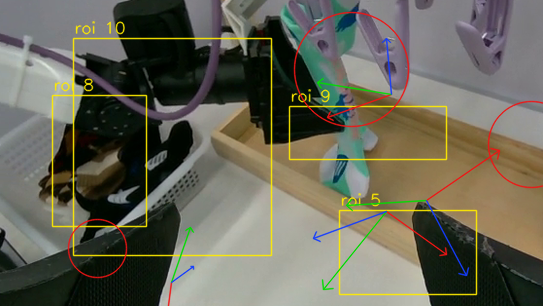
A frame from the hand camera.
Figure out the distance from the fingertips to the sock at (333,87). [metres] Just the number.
0.245
